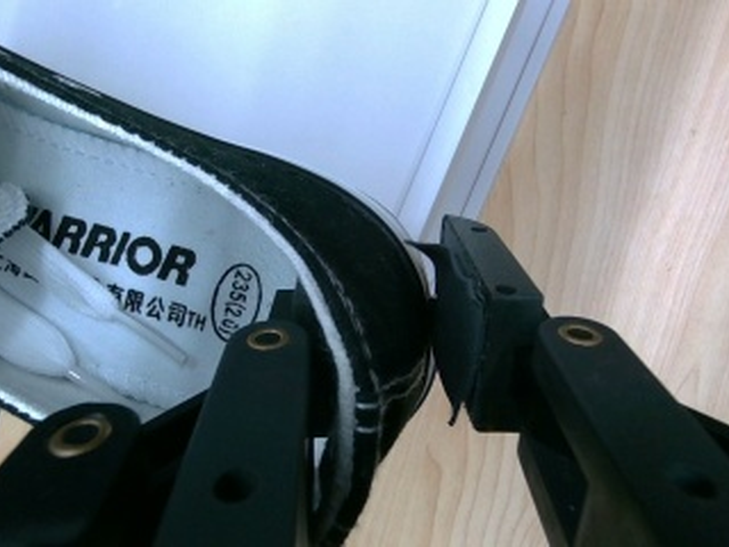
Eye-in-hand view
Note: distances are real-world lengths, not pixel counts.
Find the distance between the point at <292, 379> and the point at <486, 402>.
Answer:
38 mm
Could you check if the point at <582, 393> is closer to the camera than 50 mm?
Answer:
no
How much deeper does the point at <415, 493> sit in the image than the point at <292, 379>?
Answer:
255 mm
